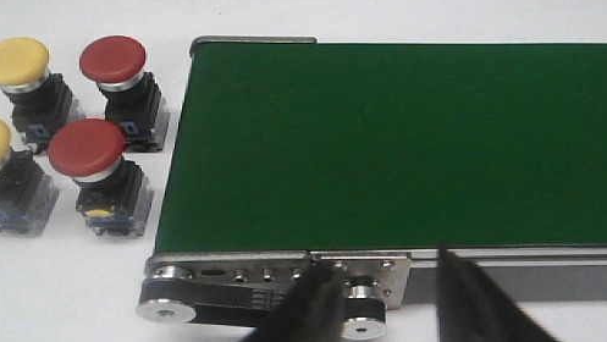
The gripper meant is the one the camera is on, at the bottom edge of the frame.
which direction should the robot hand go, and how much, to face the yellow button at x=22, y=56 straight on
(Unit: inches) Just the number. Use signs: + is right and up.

[-8.6, +0.2]

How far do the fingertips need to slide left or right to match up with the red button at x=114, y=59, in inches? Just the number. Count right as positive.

-6.4

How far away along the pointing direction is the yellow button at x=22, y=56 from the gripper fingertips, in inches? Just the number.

10.8

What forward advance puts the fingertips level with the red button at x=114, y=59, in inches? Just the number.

10.8

